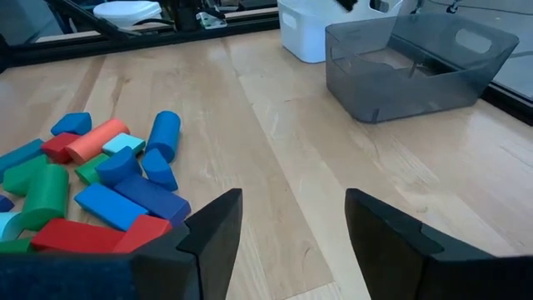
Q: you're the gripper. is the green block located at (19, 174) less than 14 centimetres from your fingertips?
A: No
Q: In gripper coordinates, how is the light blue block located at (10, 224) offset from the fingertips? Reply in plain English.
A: It's 23.0 centimetres to the left, 8.3 centimetres down and 9.5 centimetres forward.
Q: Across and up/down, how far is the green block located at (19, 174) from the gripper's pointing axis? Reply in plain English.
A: In the gripper's own frame, pointing the fingers straight at the green block located at (19, 174) calls for a shift of 26.0 centimetres to the left and 6.1 centimetres down.
